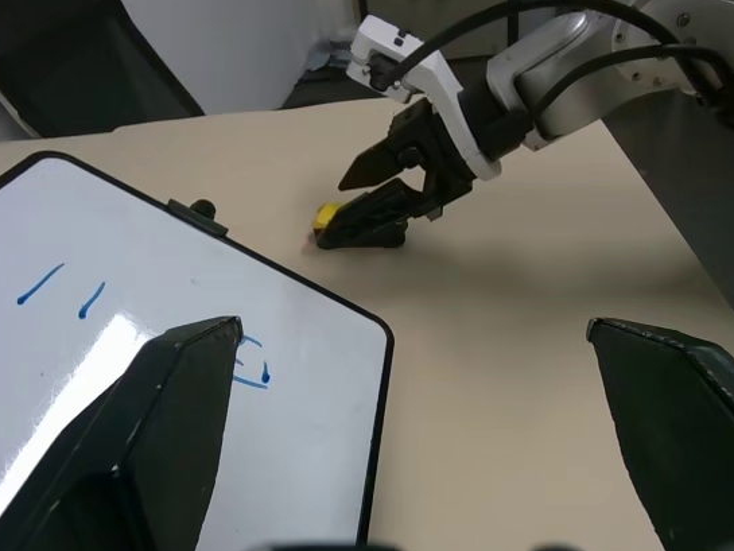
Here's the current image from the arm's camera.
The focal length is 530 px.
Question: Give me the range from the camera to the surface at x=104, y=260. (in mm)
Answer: 228

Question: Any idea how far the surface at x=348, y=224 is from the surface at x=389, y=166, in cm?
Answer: 5.0

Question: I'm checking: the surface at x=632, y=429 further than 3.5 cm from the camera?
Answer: yes

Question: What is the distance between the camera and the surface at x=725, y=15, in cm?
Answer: 24.3

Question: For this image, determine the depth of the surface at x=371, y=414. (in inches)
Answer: 9.6

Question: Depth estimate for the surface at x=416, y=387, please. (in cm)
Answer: 27.4

